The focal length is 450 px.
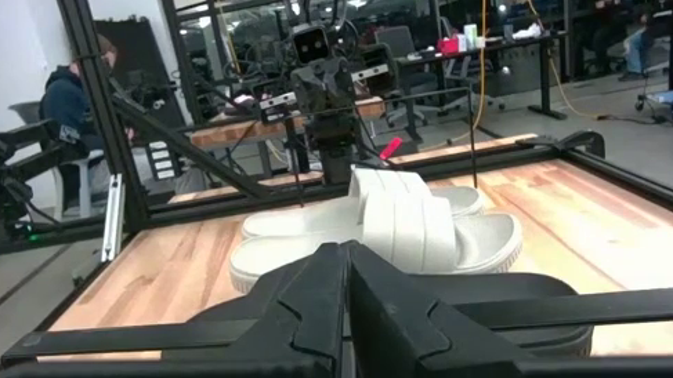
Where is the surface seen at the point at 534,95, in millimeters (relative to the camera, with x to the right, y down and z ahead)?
(2202, -1044, 5118)

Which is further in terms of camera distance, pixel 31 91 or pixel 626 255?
pixel 31 91

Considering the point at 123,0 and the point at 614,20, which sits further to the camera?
the point at 614,20

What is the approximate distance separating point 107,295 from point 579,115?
4683mm

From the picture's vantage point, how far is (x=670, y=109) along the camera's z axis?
3781mm

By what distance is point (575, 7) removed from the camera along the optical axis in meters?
4.802

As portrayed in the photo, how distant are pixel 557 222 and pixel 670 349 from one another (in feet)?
0.765

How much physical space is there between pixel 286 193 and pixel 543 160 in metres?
0.441

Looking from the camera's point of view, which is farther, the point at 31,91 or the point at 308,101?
the point at 31,91

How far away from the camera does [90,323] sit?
49.5cm

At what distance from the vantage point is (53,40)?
343.4 cm

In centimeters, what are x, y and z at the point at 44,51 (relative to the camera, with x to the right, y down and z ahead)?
(-233.6, -110.2, 343.3)

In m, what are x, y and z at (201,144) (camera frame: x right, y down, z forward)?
(-0.554, -0.184, 1.805)

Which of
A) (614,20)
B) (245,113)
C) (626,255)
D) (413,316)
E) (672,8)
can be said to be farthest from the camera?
(614,20)

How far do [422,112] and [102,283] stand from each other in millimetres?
4528

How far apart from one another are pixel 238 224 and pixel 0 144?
1.441 ft

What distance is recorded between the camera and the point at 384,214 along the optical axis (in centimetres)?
39.6

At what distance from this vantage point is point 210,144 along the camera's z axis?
1806 millimetres

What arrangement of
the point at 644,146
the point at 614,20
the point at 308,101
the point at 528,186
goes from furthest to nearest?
1. the point at 614,20
2. the point at 644,146
3. the point at 528,186
4. the point at 308,101

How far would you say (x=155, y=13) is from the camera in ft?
13.105

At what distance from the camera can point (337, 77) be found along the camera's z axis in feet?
1.862

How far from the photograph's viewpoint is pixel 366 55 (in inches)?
22.88

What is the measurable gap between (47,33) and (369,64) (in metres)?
3.831
